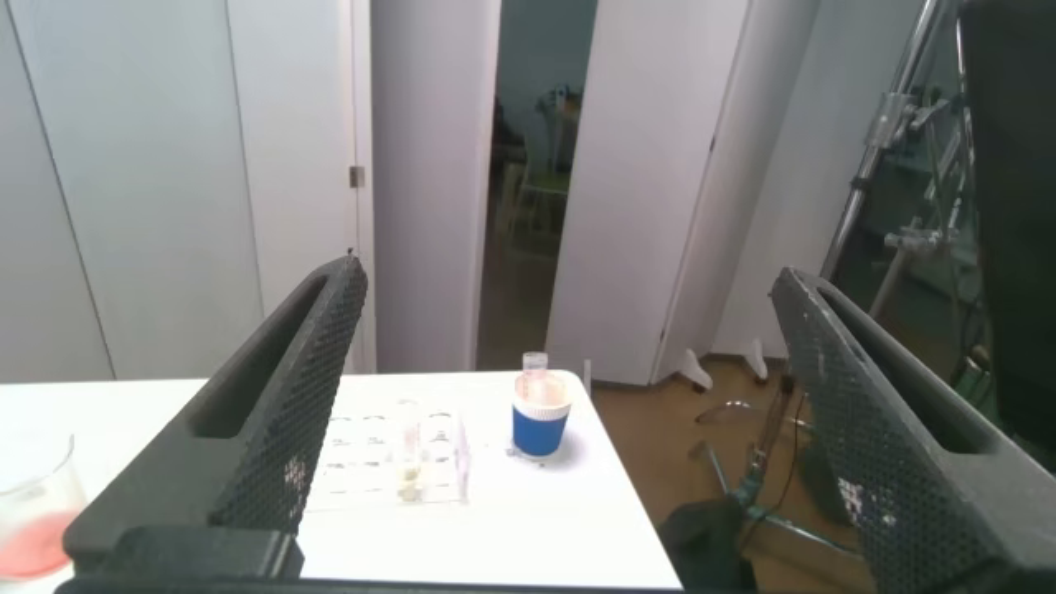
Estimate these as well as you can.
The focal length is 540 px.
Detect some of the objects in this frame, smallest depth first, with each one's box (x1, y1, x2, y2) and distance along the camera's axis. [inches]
1. black monitor: [772, 269, 1056, 592]; 2.8 in
2. glass with pink liquid: [0, 436, 86, 581]; 17.3 in
3. blue and white cup: [513, 371, 571, 457]; 24.5 in
4. clear plastic bottle: [521, 351, 548, 404]; 27.1 in
5. metal tripod stand: [822, 0, 945, 279]; 34.9 in

